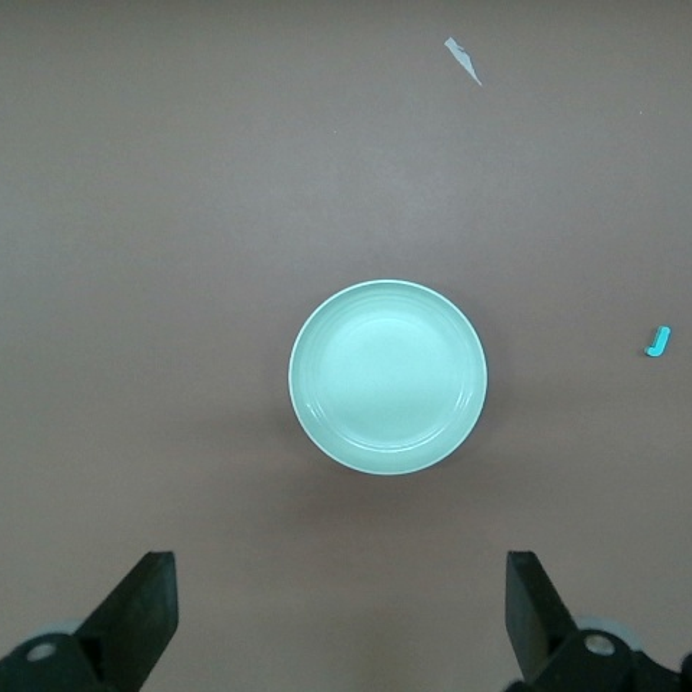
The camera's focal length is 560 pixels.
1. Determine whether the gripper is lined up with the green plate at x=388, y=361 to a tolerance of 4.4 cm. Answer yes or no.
Yes
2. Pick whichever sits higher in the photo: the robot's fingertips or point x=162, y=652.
The robot's fingertips
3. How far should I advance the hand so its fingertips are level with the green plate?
Approx. 41.6 cm
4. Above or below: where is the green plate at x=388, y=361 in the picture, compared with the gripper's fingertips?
Above
